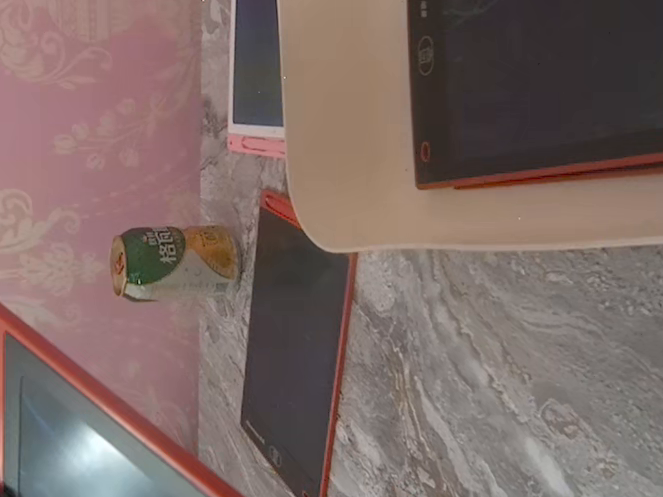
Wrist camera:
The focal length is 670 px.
Of point x=197, y=78 and point x=568, y=391, which has the smaller depth?

Point x=568, y=391

Okay, how far behind point x=435, y=330 does point x=142, y=61 sit?

0.307 m

Guess how far point x=341, y=265 is from the lens.

0.502 m

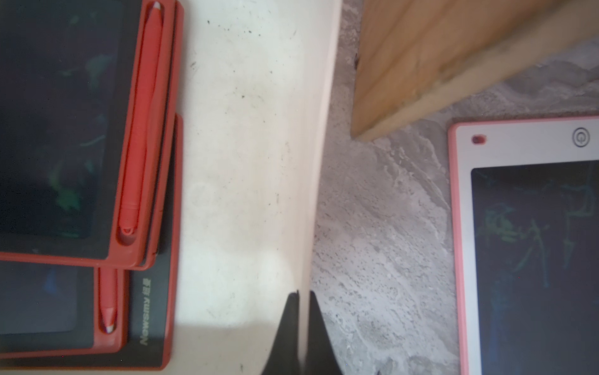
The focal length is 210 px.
Of point x=125, y=30 and point x=397, y=309, which has the smaller depth?

Point x=125, y=30

Guess how far point x=458, y=125 is from the lens.

0.144 m

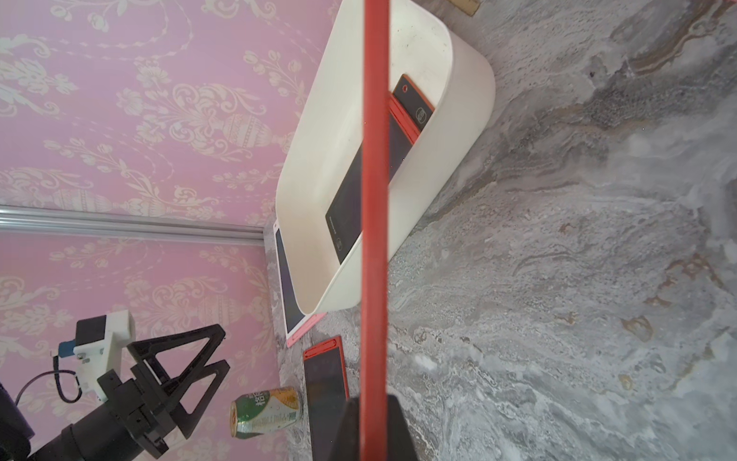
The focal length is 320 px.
Of point x=219, y=227 and point x=705, y=261, which has the smaller depth?

Point x=705, y=261

Guess how far point x=460, y=1 is from the lens.

0.311 m

